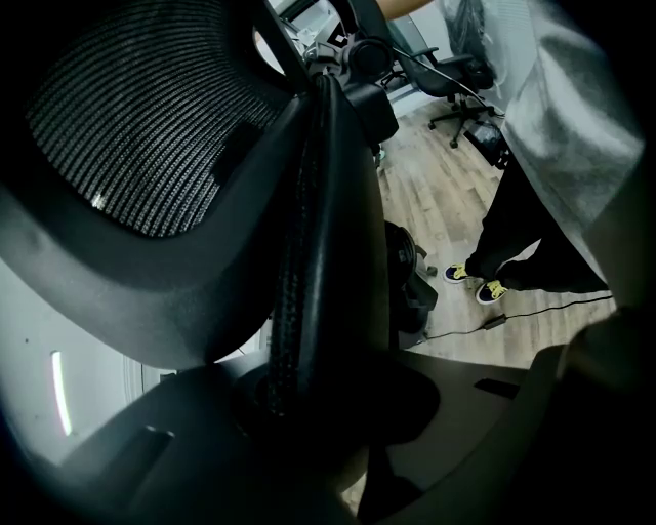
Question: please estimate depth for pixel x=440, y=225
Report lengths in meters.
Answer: about 0.877 meters

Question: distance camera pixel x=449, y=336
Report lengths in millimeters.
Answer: about 682 millimeters

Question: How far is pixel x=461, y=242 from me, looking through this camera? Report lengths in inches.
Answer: about 30.1 inches

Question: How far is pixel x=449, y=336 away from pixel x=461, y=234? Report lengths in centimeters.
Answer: about 61.5 centimeters

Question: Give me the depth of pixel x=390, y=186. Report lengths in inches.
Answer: about 47.8 inches

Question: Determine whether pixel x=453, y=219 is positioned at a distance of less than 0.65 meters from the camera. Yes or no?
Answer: no

